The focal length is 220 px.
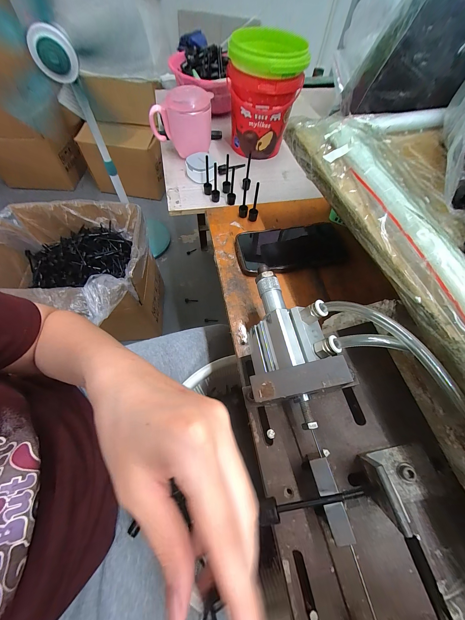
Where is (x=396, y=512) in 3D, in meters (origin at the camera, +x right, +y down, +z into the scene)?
(0.100, 0.124, 0.136)

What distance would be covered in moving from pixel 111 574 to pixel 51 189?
1.94 meters

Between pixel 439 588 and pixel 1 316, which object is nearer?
pixel 439 588

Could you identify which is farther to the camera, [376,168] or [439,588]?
[376,168]

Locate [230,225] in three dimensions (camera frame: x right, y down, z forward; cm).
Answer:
(-0.3, -14.1, 37.3)

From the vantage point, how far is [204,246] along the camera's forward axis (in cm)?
124.6

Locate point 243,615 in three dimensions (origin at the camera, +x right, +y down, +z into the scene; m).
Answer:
(0.004, 0.123, 0.090)

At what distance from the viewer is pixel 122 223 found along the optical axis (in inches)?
31.58

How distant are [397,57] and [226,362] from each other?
50.6 cm

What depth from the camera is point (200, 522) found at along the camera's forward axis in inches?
3.76

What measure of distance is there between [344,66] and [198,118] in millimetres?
385

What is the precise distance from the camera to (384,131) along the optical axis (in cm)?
25.2

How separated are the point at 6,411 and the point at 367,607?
0.30 metres

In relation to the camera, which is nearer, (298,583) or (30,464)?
(298,583)

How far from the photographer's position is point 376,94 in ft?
1.05

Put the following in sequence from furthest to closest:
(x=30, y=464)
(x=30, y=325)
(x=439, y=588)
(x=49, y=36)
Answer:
1. (x=49, y=36)
2. (x=30, y=325)
3. (x=30, y=464)
4. (x=439, y=588)

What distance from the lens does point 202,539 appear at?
95mm

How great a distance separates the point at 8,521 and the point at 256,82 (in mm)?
594

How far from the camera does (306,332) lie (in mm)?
188

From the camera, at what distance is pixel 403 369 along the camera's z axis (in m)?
0.22

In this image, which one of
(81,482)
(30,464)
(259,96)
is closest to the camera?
(30,464)

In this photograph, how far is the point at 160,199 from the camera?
4.627 feet

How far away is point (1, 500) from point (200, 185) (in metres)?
0.47
